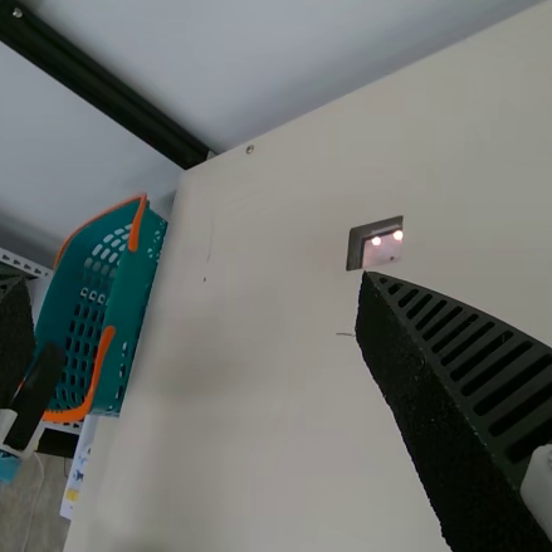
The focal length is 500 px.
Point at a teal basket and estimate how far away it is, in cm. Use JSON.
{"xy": [94, 304], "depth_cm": 97.2}
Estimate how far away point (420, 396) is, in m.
0.090
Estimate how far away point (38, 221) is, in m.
1.288
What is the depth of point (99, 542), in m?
0.644
